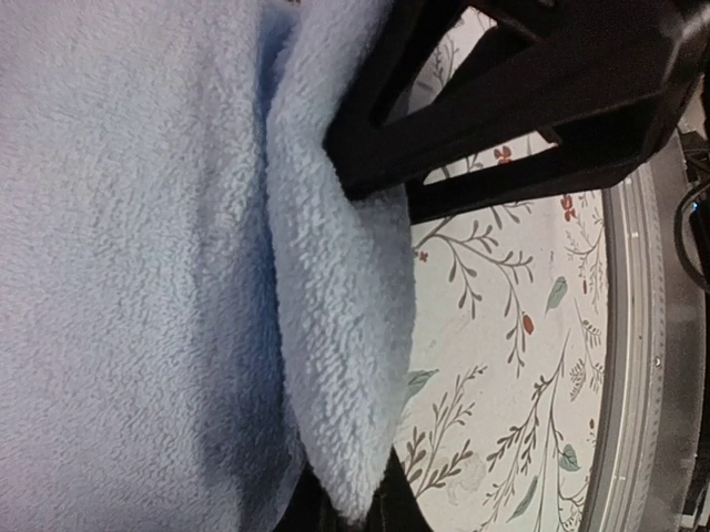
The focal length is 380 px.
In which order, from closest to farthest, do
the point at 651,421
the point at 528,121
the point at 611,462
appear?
the point at 528,121 → the point at 611,462 → the point at 651,421

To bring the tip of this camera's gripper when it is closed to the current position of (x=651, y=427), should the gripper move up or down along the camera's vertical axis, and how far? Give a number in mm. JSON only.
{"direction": "down", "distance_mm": 106}

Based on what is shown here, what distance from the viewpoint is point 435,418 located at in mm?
126

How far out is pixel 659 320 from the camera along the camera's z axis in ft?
0.921

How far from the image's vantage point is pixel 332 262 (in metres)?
0.079

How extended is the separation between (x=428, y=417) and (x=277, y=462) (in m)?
0.059

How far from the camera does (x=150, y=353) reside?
0.076m

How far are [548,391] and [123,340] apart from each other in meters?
0.183

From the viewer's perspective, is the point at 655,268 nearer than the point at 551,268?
No

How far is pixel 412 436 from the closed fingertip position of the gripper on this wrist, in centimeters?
3.4

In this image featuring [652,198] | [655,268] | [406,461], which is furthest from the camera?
[652,198]

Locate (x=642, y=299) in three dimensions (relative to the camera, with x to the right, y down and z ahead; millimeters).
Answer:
(252, 34, 260)

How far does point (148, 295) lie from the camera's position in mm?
77

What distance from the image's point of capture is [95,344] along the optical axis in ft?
0.229

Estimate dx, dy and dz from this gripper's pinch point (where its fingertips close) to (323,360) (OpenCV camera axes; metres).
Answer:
(-0.006, -0.032, -0.020)

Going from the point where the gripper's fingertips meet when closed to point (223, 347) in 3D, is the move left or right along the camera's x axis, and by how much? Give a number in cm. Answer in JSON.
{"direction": "left", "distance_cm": 3.1}

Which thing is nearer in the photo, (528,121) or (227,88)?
(528,121)

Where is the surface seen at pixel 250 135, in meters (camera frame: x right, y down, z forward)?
(-0.026, -0.032, 0.092)

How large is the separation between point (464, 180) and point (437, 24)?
43 mm

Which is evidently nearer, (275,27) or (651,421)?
(275,27)

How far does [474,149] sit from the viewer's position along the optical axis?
7.4 centimetres

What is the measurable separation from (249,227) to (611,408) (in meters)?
0.272

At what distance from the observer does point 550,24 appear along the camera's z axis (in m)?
0.061

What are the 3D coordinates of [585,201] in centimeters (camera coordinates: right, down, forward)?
(15.3, -3.9, 21.4)

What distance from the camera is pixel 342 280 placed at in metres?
0.079

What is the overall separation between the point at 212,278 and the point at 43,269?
0.041 metres

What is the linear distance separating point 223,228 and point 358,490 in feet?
0.218
